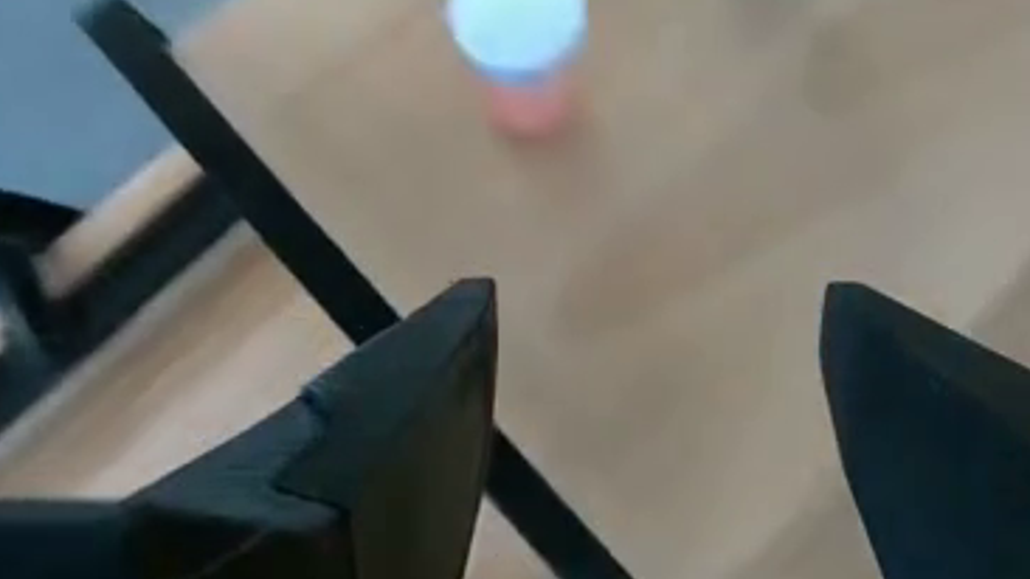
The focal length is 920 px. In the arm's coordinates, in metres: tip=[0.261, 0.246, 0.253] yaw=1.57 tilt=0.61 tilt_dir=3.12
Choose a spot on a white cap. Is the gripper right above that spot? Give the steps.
White cap: pixel (516, 9)
Going straight down, the gripper lands at: (629, 372)
Offset right in the image ≈ -0.025 m
Offset up in the image ≈ 0.067 m
Image right, in the arm's axes = (cos(yaw), sin(yaw)) = (cos(1.57), sin(1.57)) = (0.001, 1.000)
Image up, in the arm's axes = (-sin(yaw), cos(yaw)) = (-1.000, 0.001)
Move = offset right * image right + offset up * image up = -0.025 * (0.001, 1.000) + 0.067 * (-1.000, 0.001) = (-0.067, -0.025) m
Goal = tip + move = (0.261, 0.246) + (-0.067, -0.025) = (0.194, 0.221) m
Distance to move = sqrt((-0.067)^2 + (-0.025)^2) = 0.072 m
Lined up (within 0.02 m)? 0.072 >= 0.02, so no
